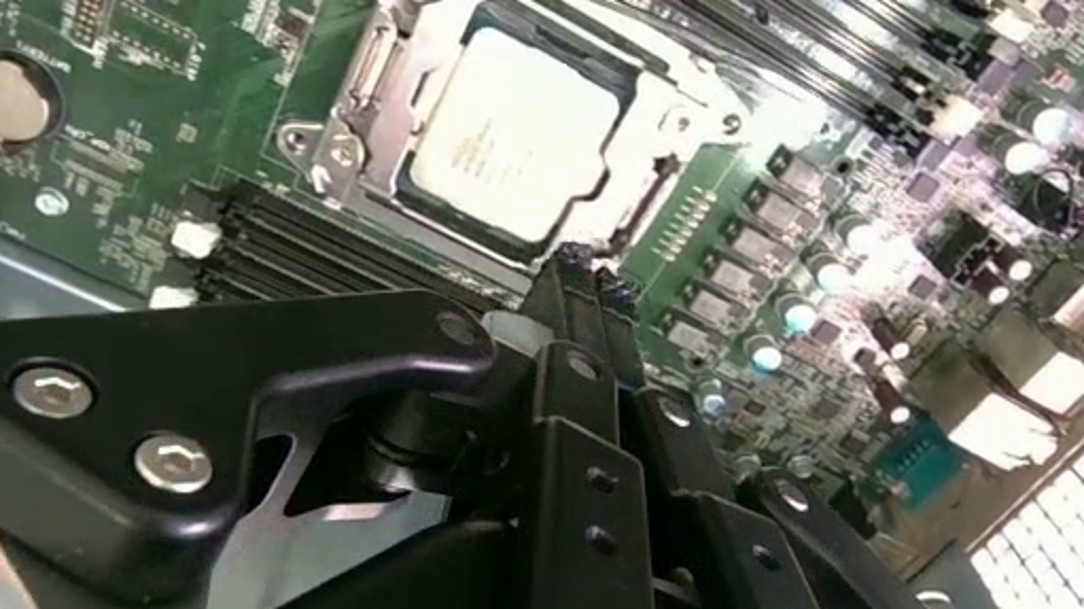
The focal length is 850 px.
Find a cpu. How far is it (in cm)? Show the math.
Location: (512, 124)
Edges: (472, 218), (561, 61)
Size in the image = sqrt((561 - 472)**2 + (218 - 61)**2) = 180 px
Physical size ~ 4.4 cm
Depth = focal length * physical size / size in the image = 850 * 4.4 / 180 = 20.8 cm
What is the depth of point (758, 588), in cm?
8.6
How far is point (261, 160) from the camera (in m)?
0.216
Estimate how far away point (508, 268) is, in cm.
22.7
